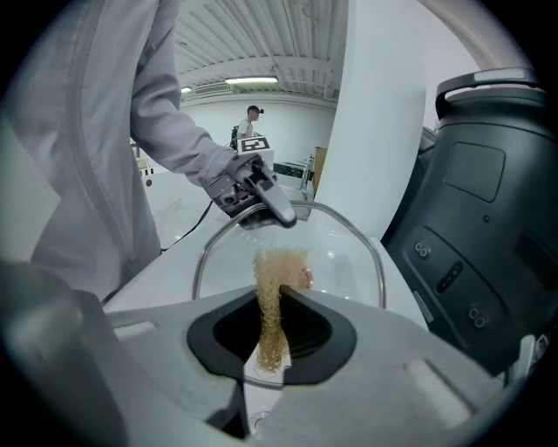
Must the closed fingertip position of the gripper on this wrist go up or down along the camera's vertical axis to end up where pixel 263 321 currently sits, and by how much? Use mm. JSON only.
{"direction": "down", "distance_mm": 28}

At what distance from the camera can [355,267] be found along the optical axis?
0.866ft

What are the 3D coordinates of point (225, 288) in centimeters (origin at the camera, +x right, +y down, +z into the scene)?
(-9.3, 12.9, 22.1)

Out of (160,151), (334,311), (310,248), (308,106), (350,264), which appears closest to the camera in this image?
(334,311)

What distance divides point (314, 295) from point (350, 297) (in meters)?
0.215

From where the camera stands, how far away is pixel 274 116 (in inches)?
115.72

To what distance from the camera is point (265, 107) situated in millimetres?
2904

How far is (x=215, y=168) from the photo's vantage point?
0.693ft

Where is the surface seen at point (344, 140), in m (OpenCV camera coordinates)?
(0.193, -0.221, 0.308)

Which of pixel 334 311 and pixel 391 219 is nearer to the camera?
pixel 334 311

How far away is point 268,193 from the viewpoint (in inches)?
7.73

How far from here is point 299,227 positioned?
14.48 inches

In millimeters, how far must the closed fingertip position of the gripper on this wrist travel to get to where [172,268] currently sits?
193

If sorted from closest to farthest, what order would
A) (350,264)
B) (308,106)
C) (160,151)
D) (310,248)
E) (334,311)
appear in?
1. (334,311)
2. (160,151)
3. (350,264)
4. (310,248)
5. (308,106)

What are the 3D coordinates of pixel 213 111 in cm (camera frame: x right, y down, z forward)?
(-181.1, -316.3, 298.1)

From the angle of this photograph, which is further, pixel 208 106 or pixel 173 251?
pixel 208 106

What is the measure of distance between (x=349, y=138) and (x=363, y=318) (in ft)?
1.331

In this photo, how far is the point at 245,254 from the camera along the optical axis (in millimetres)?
297

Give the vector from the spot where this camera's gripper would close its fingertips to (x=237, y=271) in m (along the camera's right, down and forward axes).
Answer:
(-0.071, 0.055, 0.148)

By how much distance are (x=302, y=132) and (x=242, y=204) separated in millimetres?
3507

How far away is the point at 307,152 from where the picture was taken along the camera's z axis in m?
2.942

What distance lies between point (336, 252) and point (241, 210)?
0.860ft

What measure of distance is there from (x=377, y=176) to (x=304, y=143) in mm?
3178

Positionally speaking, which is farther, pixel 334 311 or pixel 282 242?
pixel 282 242

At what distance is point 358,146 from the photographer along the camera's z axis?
0.302 metres

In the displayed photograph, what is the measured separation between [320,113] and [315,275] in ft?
12.473

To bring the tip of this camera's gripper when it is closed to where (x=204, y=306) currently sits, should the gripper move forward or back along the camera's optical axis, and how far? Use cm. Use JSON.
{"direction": "back", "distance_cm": 4.5}
